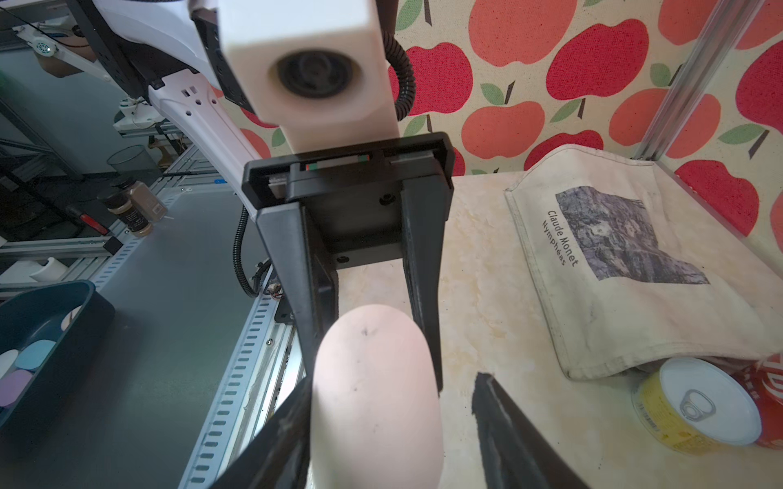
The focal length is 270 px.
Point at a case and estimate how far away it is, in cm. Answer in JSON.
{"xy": [375, 393], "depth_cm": 8.2}
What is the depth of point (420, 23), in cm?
50.9
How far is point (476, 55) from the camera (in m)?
0.544
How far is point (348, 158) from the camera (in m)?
0.129
